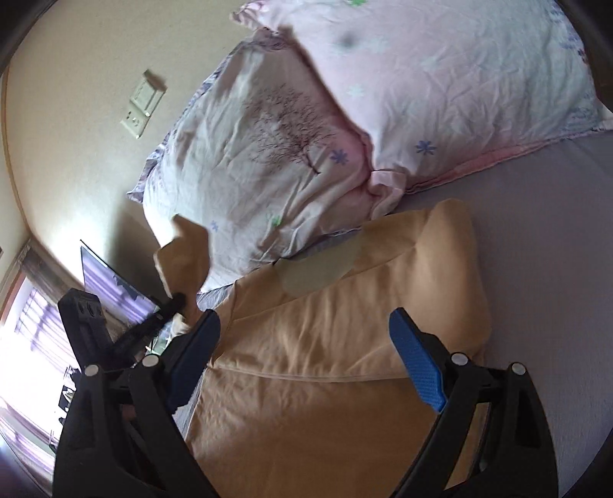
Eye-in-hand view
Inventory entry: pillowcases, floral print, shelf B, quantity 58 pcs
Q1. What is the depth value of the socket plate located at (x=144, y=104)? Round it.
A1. Approximately 39 cm

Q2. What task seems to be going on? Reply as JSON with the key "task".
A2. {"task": "handling or folding a tan garment on a bed"}

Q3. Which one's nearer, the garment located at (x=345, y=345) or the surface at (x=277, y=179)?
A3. The garment located at (x=345, y=345)

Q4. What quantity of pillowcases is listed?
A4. The listed quantity is 58 pcs.

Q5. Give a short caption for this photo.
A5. Gripper over a tan garment on a bed

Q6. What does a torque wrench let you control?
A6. How tightly a fastener is turned

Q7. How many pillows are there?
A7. There are two pillows.

